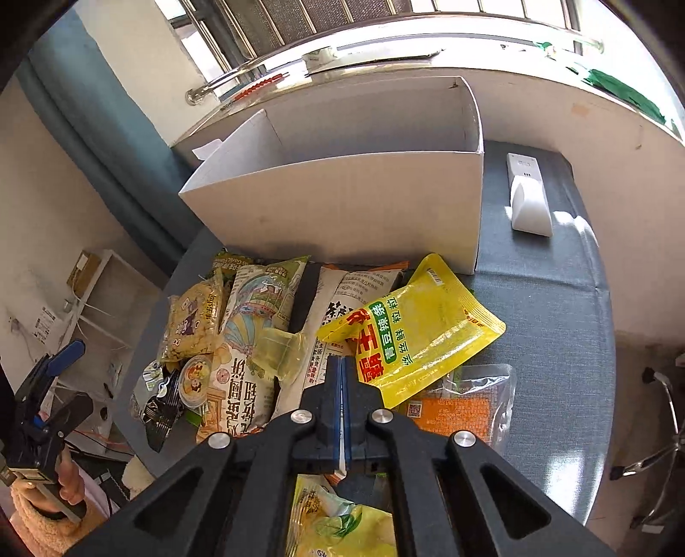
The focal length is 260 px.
distance from camera to the surface at (224, 329)? Answer in a sentence.
The camera is 18.8 cm from the surface at (224, 329).
Is the gap between the camera and the surface at (401, 97) smaller than 14 cm? (Y/N)
N.
distance from camera to the surface at (321, 442)? Answer in a sentence.
I'd estimate 7.0 cm.
Which one is farther, camera-wise: the surface at (120, 337) or the surface at (221, 206)? Answer in a sentence.
The surface at (120, 337) is further away.
What's the distance to the surface at (269, 333) from the camera position? Answer in a sentence.
That's 19.0 cm.
need distance the surface at (224, 329) to the surface at (120, 337)
Tell me briefly.
roughly 101.0 cm
Need depth of the surface at (136, 367) from the camera. Tell me briefly.
30.0 cm.
